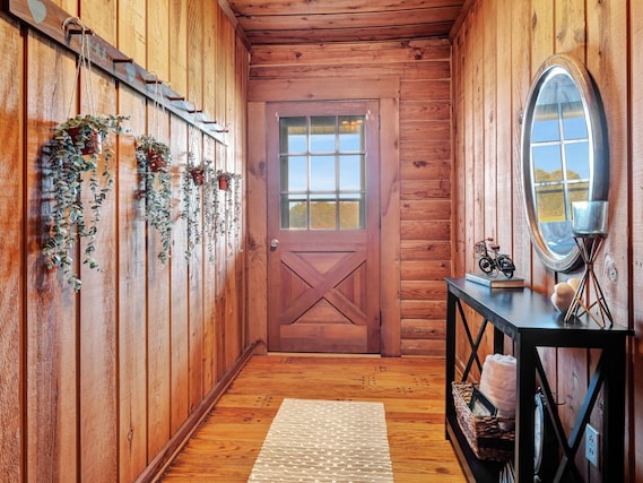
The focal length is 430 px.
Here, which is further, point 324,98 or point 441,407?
point 324,98

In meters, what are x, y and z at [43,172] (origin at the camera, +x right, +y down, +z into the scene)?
(-0.74, -0.18, 1.13)

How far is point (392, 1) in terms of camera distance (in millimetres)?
2973

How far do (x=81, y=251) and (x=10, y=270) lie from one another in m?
0.28

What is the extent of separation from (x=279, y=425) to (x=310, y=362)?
1.09 meters

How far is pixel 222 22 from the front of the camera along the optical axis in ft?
9.33

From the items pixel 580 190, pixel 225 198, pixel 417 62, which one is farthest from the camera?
pixel 417 62

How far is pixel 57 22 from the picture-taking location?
117 cm

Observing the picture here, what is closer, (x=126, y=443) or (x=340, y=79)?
(x=126, y=443)

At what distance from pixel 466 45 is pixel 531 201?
66.7 inches

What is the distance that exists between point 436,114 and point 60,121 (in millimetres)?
2930

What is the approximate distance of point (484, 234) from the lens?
2649 mm

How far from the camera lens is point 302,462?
6.43 feet

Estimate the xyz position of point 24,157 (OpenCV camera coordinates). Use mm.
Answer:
(-747, -210, 1072)

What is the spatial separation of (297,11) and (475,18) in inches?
47.9

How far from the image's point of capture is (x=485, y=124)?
103 inches

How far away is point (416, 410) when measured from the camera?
8.21 feet

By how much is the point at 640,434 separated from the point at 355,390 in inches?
71.0

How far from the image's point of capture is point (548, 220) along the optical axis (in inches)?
67.8

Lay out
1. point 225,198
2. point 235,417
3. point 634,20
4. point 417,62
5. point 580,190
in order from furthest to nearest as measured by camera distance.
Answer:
1. point 417,62
2. point 225,198
3. point 235,417
4. point 580,190
5. point 634,20

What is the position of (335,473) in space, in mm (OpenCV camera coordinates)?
(58, 1004, 1866)

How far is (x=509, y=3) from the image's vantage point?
7.21 feet

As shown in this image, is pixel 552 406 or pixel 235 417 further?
pixel 235 417
